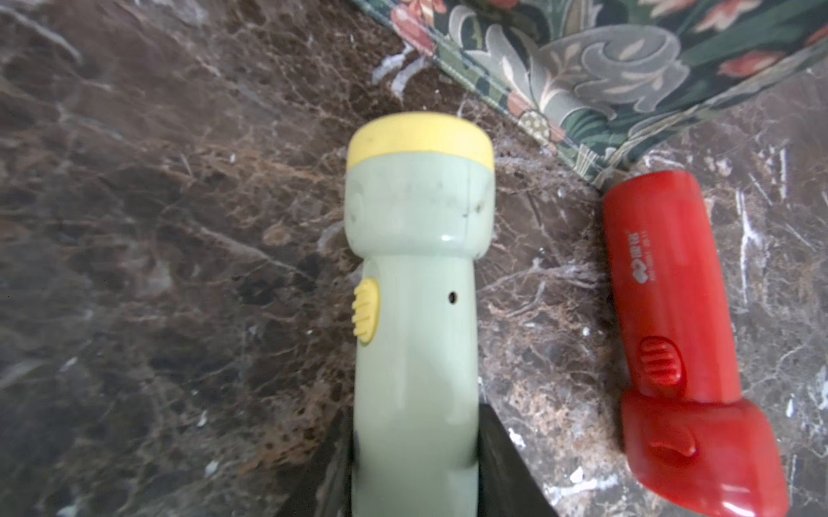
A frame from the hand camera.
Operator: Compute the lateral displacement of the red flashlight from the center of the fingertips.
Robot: right 4.1 inches
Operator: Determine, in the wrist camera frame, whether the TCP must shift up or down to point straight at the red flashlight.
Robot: down
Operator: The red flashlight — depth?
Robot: 4.0 inches
